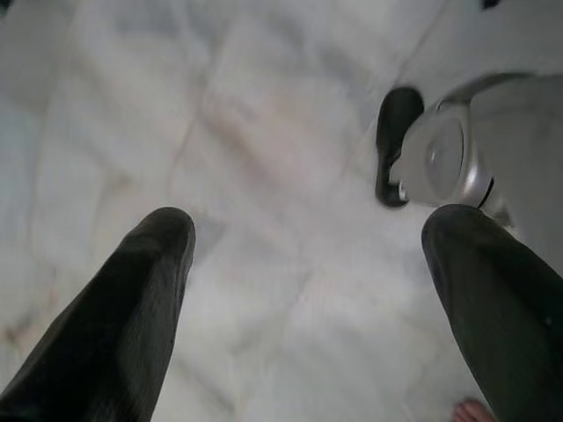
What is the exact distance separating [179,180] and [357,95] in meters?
0.322

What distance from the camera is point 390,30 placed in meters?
0.518

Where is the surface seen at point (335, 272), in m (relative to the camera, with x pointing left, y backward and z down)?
(-0.087, -0.607, 0.098)

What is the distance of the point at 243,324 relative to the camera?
2.119 ft

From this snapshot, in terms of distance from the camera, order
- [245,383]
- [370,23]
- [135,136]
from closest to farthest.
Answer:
[370,23], [135,136], [245,383]

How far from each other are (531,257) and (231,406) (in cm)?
73.1

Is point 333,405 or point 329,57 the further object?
point 333,405

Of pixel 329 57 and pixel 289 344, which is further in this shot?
pixel 289 344

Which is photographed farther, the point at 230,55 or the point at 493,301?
the point at 230,55

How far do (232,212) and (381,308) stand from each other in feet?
0.996

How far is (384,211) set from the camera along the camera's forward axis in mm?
577

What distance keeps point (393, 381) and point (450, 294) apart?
0.634 metres

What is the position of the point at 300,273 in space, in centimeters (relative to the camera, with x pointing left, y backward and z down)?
(-2.7, -61.4, 10.3)

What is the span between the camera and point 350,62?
0.533 metres

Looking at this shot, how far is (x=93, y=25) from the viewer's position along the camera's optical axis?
0.557 meters

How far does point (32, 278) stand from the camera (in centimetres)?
71.2

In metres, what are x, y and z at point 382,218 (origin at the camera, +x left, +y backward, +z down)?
(-0.160, -0.579, 0.006)

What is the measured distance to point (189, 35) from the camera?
0.544 metres

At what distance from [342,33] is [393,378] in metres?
0.585

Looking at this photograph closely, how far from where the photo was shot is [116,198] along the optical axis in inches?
24.34

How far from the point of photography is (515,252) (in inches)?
2.83

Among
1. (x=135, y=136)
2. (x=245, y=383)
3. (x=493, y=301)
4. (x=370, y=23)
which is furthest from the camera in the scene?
(x=245, y=383)

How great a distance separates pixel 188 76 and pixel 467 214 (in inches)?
21.81
